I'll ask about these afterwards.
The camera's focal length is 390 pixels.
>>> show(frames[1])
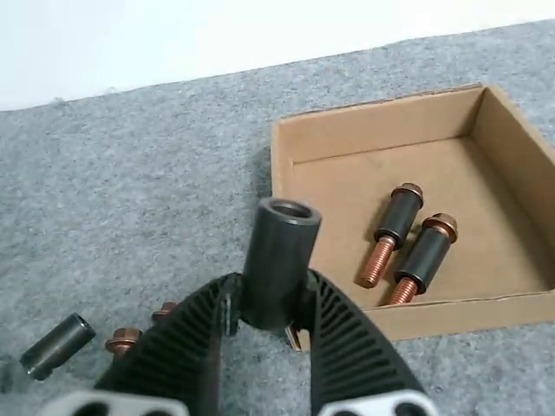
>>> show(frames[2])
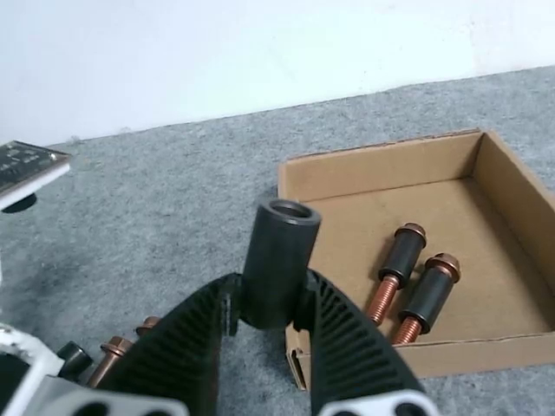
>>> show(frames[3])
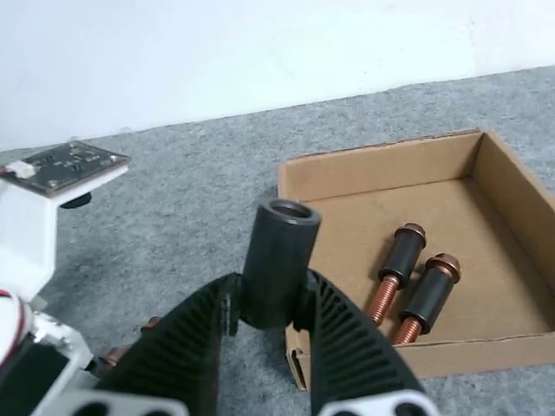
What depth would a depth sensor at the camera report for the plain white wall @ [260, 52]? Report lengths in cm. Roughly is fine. Approx. 42 centimetres.
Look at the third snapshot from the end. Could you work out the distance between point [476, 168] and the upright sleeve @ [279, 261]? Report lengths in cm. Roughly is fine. Approx. 21 centimetres.
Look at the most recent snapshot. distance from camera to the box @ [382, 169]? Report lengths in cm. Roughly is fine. Approx. 30 centimetres.
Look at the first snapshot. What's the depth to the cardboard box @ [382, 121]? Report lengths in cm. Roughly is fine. Approx. 29 centimetres.
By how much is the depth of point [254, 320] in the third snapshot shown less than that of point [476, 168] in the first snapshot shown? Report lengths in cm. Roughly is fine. 15 centimetres.
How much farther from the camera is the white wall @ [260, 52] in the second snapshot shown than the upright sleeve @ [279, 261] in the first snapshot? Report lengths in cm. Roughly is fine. 31 centimetres.
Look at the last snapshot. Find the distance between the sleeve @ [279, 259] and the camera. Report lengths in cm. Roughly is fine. Approx. 11 centimetres.
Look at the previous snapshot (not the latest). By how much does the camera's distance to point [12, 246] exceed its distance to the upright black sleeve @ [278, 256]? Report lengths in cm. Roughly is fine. Approx. 22 centimetres.
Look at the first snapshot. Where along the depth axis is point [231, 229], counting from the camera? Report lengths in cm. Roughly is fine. Approx. 27 centimetres.
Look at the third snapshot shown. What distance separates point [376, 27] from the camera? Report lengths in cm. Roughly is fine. Approx. 41 centimetres.
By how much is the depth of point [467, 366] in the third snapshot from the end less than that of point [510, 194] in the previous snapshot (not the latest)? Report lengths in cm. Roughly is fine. 7 centimetres.
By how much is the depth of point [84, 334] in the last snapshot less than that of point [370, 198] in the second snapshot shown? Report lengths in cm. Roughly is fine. 5 centimetres.
